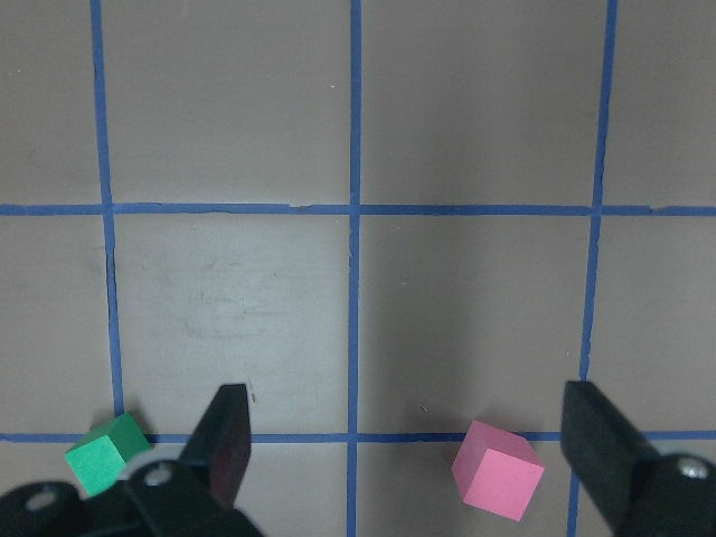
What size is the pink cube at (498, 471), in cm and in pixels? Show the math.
Actual size ≈ 7.8 cm
Edges: (458, 454), (535, 488)
Size in the image = √((535 − 458)² + (488 − 454)²) = 84 px
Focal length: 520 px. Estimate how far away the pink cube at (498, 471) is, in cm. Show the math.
Distance from the camera = focal length × actual size ÷ size in the image = 520 × 7.8 ÷ 84 = 48.3 cm
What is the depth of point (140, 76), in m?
0.484
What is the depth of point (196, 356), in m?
0.526
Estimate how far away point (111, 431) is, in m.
0.496
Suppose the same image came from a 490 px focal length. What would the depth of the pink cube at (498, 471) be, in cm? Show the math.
Distance from the camera = focal length × actual size ÷ size in the image = 490 × 7.8 ÷ 84 = 45.5 cm
